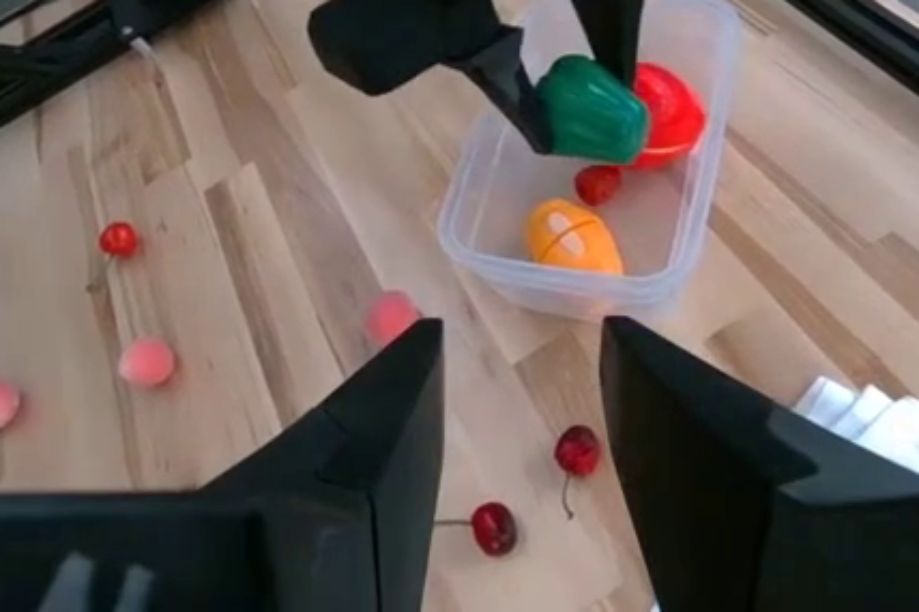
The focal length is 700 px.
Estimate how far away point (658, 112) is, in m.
0.379
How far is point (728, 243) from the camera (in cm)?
37.9
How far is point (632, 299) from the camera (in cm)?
30.1
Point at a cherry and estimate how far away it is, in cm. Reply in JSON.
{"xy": [576, 443], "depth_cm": 33.7}
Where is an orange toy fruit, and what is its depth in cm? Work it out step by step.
Location: (572, 243)
Edge pixels: (526, 228), (613, 241)
Span in pixels = sqrt((613 - 526)**2 + (241 - 228)**2) = 88 px
True span ~ 4.7 cm
Distance from the camera = focal length * true span / span in pixels = 700 * 4.7 / 88 = 37.4 cm
